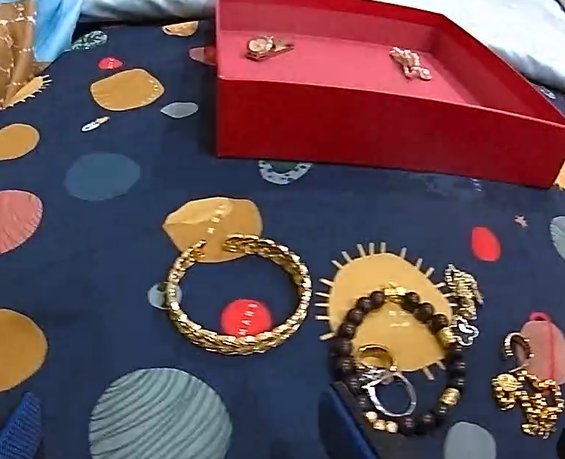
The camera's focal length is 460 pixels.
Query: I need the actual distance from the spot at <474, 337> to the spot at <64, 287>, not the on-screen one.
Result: 182 mm.
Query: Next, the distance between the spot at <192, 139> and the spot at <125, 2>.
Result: 245 mm.
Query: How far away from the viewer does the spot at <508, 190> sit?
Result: 279 mm.
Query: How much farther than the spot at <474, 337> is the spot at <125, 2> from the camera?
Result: 215 mm.
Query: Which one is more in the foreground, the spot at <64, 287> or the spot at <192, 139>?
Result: The spot at <64, 287>.
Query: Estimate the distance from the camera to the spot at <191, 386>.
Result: 152 mm.
